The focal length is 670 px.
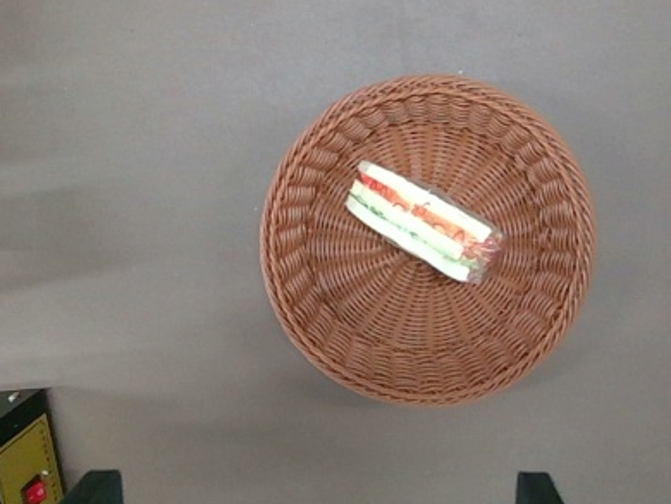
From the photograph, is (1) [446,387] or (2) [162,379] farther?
(2) [162,379]

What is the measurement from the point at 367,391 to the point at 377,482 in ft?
0.443

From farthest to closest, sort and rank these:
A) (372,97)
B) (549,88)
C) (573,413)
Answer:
(573,413), (549,88), (372,97)

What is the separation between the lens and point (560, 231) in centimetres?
58.9

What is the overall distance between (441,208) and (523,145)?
11.4cm

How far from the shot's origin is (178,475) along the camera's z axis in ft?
2.270

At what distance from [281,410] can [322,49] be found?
35.2 cm

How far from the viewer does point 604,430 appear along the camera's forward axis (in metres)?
0.650

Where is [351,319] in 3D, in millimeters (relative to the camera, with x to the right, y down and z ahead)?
(16, 64, 637)

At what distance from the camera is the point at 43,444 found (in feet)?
2.173

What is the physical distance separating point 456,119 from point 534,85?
8.3cm

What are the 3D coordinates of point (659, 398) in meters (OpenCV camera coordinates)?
(0.323, 0.145, 0.640)

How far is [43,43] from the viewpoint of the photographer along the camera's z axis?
25.00 inches

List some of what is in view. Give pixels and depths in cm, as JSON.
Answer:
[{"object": "sandwich", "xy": [422, 221], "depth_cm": 52.9}, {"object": "basket", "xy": [320, 295], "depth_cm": 63.3}]

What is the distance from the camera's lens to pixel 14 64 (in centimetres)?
64.0

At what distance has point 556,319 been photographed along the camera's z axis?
0.585 m

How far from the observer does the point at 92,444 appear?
27.28 inches

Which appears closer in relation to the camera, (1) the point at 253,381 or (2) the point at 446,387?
(2) the point at 446,387
